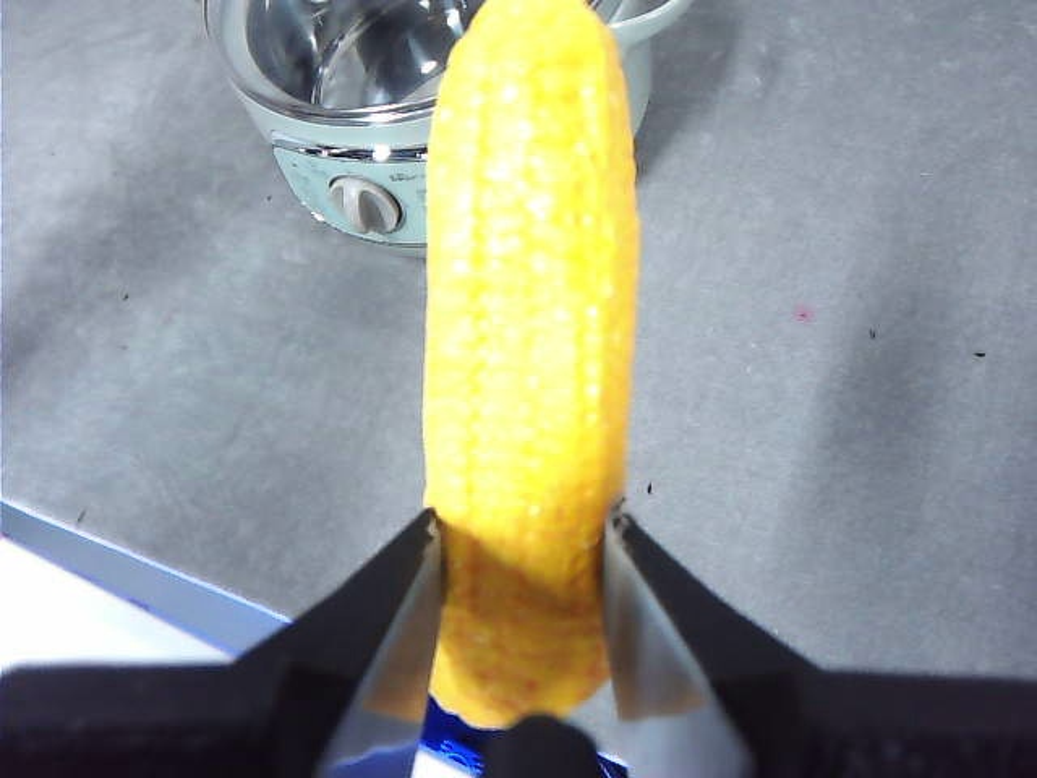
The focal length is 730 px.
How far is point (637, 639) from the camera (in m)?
0.105
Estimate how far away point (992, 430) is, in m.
0.367
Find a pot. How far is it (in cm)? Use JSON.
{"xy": [381, 156], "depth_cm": 36.5}
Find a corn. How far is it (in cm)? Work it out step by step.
Position in the image: (533, 339)
Opposite edges: (425, 362), (631, 366)
Size in pixels = sqrt((631 - 425)^2 + (366 - 362)^2) = 206 px
Real size: about 3.5 cm
Distance = focal length * real size / size in pixels = 730 * 3.5 / 206 = 12.4 cm
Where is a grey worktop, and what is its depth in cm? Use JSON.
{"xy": [841, 355], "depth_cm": 39.7}
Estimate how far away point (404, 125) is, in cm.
35.2
